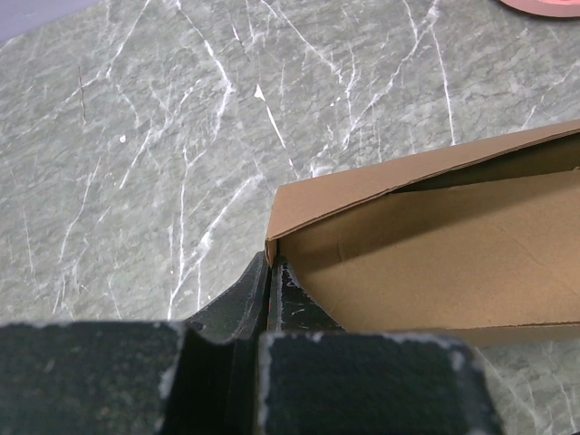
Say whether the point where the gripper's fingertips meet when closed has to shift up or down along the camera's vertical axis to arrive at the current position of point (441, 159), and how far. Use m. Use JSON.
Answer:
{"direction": "up", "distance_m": 0.043}

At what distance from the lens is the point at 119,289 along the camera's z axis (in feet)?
1.206

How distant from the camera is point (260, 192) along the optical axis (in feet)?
1.245

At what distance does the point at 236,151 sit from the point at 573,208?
32.0 centimetres

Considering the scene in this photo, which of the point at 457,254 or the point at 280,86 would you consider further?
the point at 280,86

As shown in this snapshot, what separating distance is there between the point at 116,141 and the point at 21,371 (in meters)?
0.461

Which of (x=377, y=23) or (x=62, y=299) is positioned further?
(x=377, y=23)

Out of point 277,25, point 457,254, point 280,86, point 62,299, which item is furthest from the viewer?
point 277,25

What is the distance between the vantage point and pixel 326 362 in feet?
0.104

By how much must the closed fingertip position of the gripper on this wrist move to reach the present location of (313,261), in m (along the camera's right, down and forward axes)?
(0.016, 0.000, 0.004)

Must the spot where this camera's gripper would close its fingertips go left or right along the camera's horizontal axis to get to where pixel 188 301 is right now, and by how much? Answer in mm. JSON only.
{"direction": "left", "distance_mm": 93}

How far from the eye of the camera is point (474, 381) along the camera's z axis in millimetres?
31

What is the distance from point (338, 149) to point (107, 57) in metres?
0.361

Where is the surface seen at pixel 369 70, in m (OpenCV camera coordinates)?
(0.094, -0.175, 0.412)

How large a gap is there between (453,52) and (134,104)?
39.3cm

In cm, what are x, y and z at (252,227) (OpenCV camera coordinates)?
(-3.8, 0.7, 36.8)

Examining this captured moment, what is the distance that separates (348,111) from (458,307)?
302mm

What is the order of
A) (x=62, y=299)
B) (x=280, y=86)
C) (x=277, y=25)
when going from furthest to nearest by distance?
(x=277, y=25) > (x=280, y=86) > (x=62, y=299)

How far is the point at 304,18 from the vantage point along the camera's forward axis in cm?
45.7

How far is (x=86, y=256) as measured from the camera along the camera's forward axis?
1.272ft

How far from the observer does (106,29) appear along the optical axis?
1.687 feet

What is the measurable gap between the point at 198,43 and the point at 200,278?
0.319m

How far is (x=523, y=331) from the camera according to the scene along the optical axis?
0.144 meters

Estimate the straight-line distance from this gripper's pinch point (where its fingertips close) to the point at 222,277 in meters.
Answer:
0.217

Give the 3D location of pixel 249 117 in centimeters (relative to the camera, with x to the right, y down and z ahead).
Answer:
(-4.6, -12.0, 41.7)

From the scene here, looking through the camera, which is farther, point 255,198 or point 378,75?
point 378,75

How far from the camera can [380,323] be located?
141mm
